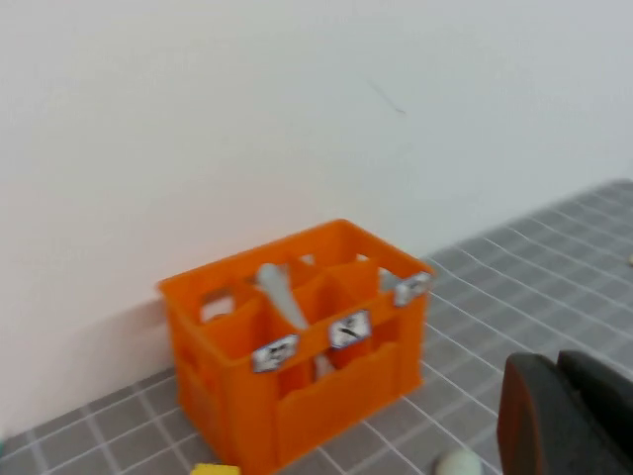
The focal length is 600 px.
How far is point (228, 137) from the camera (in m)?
0.55
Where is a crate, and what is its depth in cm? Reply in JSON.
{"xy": [260, 420], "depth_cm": 46.6}
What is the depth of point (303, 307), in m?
0.56
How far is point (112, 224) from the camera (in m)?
0.53
